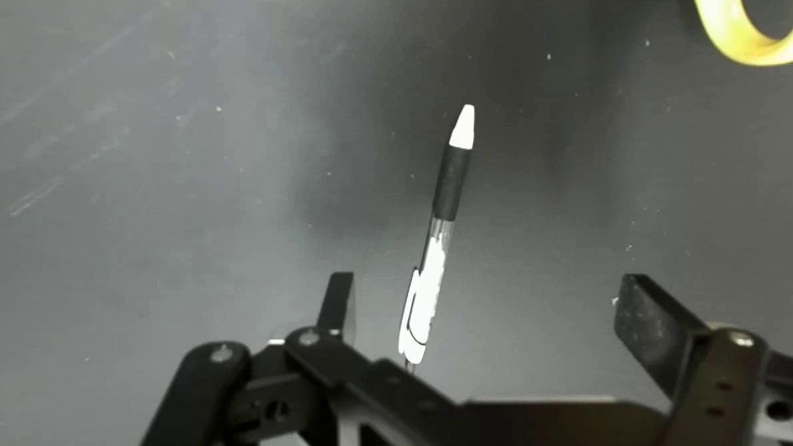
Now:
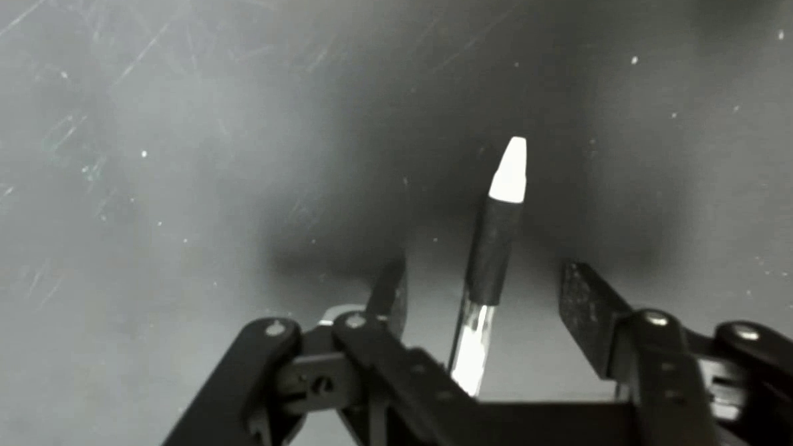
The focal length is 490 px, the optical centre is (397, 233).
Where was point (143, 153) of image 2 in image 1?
[220, 108]
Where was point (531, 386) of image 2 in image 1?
[479, 287]
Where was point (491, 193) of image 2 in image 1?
[450, 143]
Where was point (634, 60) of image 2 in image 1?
[548, 56]
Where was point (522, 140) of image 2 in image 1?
[471, 106]
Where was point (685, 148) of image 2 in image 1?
[585, 118]
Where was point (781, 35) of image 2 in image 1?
[647, 43]
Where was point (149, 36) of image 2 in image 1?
[229, 30]
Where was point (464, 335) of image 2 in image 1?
[431, 244]
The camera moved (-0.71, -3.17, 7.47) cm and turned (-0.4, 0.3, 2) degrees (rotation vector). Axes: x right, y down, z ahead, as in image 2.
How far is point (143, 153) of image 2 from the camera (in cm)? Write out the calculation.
Match in image 1: (220, 108)
Lens distortion: small
Without the rotation = (220, 108) rotated by (0.4, -0.3, -2) degrees = (212, 110)
Disparity in x = 212 - 143 = 69 px
Pixels from centre = 212 - 397 = -185 px
Depth = (focal length * move right - pixels from centre * move ahead) / disparity = (490 * (-0.71) - (-185) * 7.47) / 69 = (-347.9 - (-1381.95)) / 69 = 1034.05 / 69 = 15.0 cm
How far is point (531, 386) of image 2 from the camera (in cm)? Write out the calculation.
Match in image 1: (479, 287)
Lens distortion: small
Without the rotation = (479, 287) rotated by (0.4, -0.3, -2) degrees = (478, 281)
Disparity in y = 281 - 386 = -105 px
Pixels from centre = 281 - 233 = 48 px
Depth = (focal length * move down - pixels from centre * move ahead) / disparity = (490 * (-3.17) - 48 * 7.47) / (-105) = (-1553.3 - 358.56) / (-105) = -1911.86 / (-105) = 18.2 cm
